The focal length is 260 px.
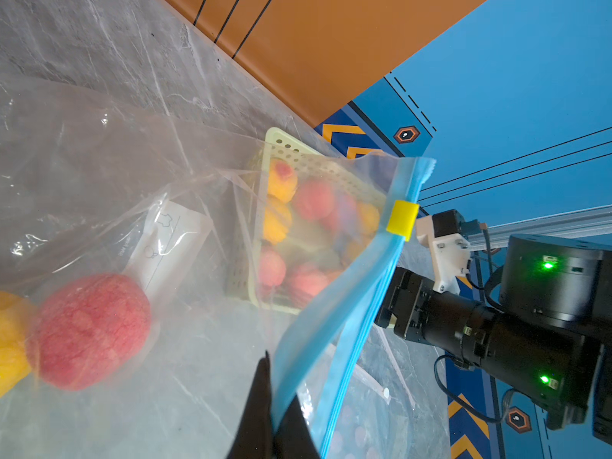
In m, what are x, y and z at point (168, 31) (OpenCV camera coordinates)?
(-0.192, -0.259, 0.333)

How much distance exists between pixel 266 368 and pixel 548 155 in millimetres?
686

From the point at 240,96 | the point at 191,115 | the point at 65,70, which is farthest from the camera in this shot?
the point at 240,96

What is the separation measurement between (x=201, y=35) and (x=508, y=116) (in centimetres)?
52.8

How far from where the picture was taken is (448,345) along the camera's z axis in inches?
11.04

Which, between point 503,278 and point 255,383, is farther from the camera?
point 503,278

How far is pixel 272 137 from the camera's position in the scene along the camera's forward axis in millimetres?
349

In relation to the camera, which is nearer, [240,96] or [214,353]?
[214,353]

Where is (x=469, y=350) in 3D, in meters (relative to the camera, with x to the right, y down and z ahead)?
(0.151, 0.106, 0.266)

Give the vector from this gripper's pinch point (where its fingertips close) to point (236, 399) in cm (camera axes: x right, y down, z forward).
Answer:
(-7.3, 14.3, 21.1)

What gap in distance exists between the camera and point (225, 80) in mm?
385

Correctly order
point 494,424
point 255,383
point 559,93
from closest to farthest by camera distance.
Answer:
point 255,383 < point 559,93 < point 494,424

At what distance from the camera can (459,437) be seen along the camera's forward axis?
0.699 metres

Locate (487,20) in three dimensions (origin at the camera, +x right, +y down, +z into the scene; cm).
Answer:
(23.4, -25.8, 36.5)

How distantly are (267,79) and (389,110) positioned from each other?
23.1cm

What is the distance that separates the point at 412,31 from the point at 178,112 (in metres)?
0.344

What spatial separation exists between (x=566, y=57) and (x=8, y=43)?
672 mm

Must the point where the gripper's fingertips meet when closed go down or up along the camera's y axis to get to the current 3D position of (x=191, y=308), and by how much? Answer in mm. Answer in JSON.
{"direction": "down", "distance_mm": 37}

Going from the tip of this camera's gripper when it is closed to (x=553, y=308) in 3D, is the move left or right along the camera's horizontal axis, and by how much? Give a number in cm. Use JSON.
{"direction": "right", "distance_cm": 19.6}

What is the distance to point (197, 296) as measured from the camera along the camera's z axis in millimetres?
296

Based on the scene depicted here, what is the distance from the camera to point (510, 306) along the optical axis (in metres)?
0.242

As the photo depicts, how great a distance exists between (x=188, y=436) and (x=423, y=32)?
0.559 meters

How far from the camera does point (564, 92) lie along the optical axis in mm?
442

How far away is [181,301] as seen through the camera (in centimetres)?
28.2

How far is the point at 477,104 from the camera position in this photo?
47.4 cm

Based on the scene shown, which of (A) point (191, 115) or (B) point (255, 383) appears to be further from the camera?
(A) point (191, 115)

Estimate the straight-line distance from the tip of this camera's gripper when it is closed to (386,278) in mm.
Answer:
56
